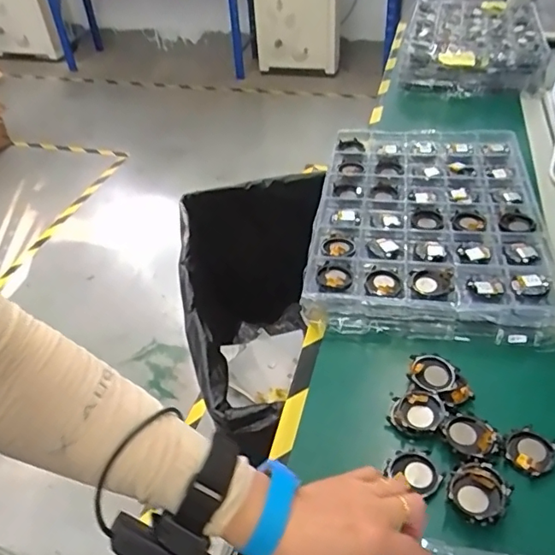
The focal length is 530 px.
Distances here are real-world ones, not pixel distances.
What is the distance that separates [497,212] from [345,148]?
0.287m

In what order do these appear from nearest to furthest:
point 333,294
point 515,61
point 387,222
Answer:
point 333,294 < point 387,222 < point 515,61

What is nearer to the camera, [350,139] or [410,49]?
[350,139]

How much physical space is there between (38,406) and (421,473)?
33.8 cm

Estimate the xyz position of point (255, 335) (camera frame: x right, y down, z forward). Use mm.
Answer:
(-55, 147, 1326)

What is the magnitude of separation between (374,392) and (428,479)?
0.121 meters

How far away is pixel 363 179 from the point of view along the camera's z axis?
0.814 m

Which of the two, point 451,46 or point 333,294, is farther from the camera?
point 451,46

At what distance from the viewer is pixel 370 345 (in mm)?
613

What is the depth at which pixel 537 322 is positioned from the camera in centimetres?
56.4

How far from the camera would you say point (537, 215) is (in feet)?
2.313

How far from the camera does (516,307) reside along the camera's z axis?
570mm

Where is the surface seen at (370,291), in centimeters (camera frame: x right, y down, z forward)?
(11.2, 1.7, 62.5)

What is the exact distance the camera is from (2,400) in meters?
0.306

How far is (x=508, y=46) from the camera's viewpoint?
1.100 meters

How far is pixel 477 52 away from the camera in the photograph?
110.5 cm

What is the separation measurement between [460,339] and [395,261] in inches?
5.02

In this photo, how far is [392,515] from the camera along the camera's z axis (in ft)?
1.215

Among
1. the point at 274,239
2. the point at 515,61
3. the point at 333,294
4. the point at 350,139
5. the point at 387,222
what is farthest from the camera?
the point at 274,239

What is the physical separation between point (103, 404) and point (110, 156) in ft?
8.443

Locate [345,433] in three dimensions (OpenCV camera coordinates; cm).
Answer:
(7.5, 17.0, 56.3)

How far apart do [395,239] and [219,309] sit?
30.62 inches

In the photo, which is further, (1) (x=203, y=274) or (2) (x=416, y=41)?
(1) (x=203, y=274)
